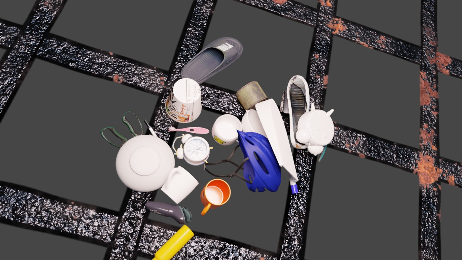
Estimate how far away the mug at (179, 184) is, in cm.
98.7
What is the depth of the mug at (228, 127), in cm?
109.8
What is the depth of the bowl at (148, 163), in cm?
99.8
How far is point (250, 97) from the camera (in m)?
1.111
